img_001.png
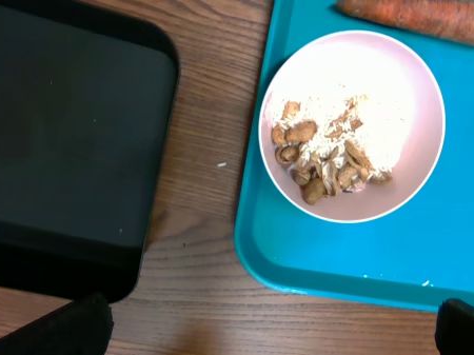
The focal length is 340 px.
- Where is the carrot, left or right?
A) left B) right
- B
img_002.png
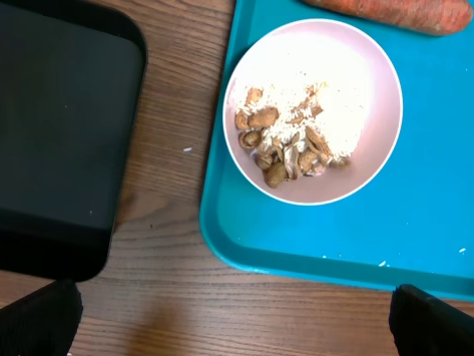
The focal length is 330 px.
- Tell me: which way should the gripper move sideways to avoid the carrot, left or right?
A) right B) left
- B
